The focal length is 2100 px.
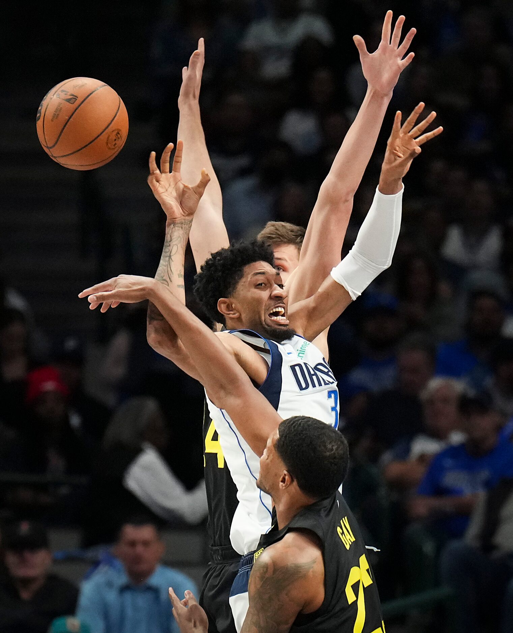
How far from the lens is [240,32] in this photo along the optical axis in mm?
22484

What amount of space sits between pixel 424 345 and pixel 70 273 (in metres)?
6.23

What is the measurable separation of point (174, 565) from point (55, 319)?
21.5 ft

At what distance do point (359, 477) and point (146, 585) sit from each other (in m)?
1.92

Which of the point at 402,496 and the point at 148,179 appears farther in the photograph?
the point at 402,496

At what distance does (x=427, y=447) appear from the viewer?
1473 centimetres

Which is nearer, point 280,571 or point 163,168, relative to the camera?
point 280,571

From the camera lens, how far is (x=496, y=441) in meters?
14.3

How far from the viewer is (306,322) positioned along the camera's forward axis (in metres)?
8.38

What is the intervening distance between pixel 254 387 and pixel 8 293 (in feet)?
39.3

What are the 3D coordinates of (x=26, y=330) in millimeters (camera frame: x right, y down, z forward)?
(-1858, 116, 16984)

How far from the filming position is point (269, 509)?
298 inches

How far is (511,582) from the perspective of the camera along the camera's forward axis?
1259 cm

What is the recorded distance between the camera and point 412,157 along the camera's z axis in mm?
8203

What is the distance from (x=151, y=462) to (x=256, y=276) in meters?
6.72

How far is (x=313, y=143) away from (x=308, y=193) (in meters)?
1.12

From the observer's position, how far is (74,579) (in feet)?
46.6

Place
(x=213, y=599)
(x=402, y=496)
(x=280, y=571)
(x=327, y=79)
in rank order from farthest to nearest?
(x=327, y=79) → (x=402, y=496) → (x=213, y=599) → (x=280, y=571)

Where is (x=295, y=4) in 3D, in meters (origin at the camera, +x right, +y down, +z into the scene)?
(0.40, -3.24, 21.75)

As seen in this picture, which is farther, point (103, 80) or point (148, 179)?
point (103, 80)

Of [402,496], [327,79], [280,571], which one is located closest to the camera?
[280,571]

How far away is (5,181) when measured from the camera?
2252cm

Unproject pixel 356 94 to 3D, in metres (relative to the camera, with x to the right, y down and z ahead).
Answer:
(0.99, -2.19, 20.77)
